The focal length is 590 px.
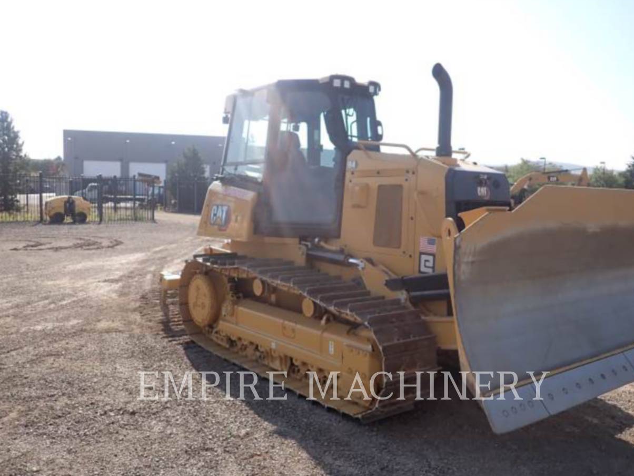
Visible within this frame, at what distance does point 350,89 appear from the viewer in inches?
245

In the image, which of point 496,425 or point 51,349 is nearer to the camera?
point 496,425

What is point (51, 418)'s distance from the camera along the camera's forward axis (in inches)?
192

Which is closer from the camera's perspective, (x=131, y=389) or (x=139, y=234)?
(x=131, y=389)

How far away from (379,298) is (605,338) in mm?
1880

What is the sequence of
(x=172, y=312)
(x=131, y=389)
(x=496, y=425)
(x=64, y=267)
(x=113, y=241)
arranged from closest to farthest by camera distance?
1. (x=496, y=425)
2. (x=131, y=389)
3. (x=172, y=312)
4. (x=64, y=267)
5. (x=113, y=241)

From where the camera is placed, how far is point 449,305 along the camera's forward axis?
4.85 meters

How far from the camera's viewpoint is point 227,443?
4.48 meters

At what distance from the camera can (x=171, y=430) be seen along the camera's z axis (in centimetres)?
467

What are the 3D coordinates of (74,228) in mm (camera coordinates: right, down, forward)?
(-9252, -362, 22595)

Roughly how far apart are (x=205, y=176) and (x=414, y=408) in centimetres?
3799

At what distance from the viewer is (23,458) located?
416cm

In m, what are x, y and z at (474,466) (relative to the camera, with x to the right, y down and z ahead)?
(1.12, 1.62, 4.14)

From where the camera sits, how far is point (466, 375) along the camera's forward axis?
3900 mm

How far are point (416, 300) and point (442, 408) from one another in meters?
1.10

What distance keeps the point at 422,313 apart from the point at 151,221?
78.5 ft

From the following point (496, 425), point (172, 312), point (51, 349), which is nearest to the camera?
point (496, 425)

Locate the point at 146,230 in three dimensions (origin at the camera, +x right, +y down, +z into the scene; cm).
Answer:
(-652, -28, 2262)

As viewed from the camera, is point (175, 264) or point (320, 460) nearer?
point (320, 460)

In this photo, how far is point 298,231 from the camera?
630 centimetres

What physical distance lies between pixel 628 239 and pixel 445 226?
213 cm

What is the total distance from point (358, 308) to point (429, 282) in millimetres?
640

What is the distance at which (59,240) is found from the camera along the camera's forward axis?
18.4 m
